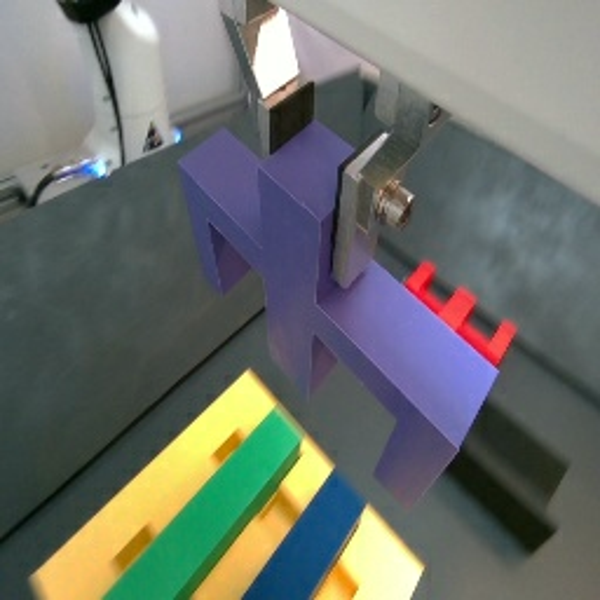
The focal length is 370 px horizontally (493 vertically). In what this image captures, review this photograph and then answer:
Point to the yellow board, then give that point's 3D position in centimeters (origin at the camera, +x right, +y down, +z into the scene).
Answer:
[188,469], at (-10.0, 12.0, 35.1)

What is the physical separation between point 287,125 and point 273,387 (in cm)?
37.1

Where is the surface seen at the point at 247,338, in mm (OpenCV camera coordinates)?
(-65, 38, 521)

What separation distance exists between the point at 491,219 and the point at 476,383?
1.790 feet

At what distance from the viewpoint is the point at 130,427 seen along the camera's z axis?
42.9cm

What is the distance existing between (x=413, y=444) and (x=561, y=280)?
1.776 ft

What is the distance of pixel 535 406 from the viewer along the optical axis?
0.500 meters

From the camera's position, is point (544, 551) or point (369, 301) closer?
point (369, 301)

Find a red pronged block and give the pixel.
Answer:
[458,317]

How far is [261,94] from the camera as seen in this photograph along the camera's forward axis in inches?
4.97

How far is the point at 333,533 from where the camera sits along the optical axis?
30.4 centimetres

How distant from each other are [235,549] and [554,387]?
1.567 feet

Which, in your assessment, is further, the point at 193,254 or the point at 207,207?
the point at 193,254

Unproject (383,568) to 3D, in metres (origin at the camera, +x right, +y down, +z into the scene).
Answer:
(0.079, 0.174, 0.317)

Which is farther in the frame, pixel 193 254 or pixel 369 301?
pixel 193 254

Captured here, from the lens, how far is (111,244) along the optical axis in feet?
1.382

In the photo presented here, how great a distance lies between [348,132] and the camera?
2.242ft

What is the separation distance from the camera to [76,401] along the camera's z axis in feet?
1.277

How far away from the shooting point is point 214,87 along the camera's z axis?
105.5 cm
